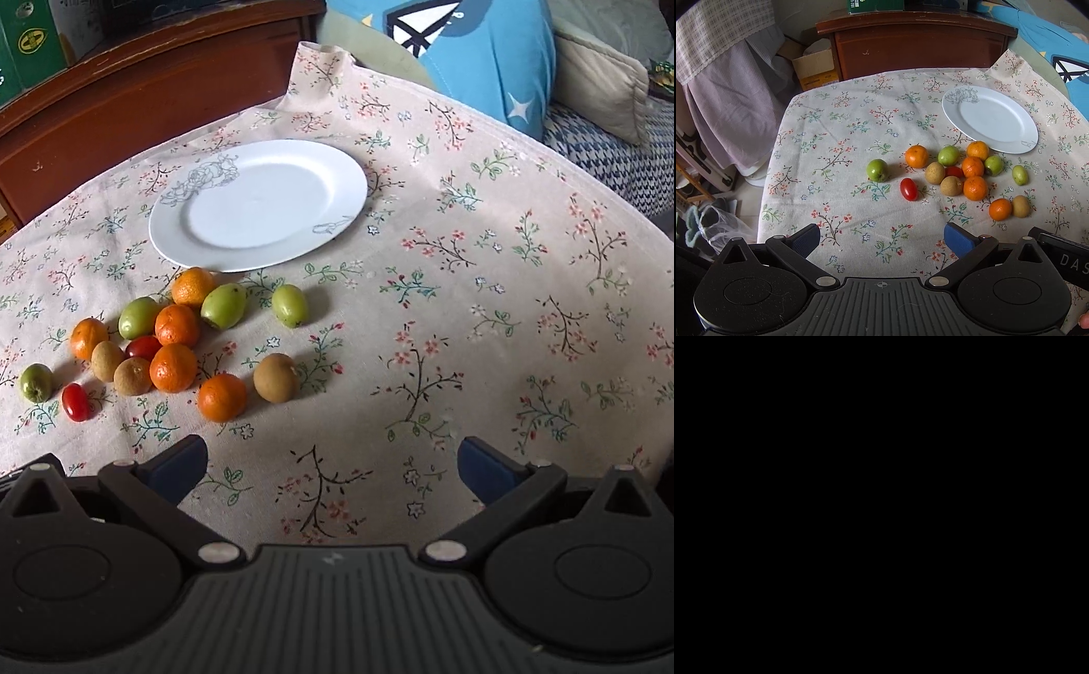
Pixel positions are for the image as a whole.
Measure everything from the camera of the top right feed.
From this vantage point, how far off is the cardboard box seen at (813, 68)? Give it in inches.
18.8 in, roughly.
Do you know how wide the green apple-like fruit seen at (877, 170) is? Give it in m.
I'd estimate 0.028 m.
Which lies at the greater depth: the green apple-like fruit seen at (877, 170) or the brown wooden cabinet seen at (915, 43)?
The brown wooden cabinet is more distant.
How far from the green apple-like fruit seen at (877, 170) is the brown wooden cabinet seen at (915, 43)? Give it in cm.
roughly 33.1 cm
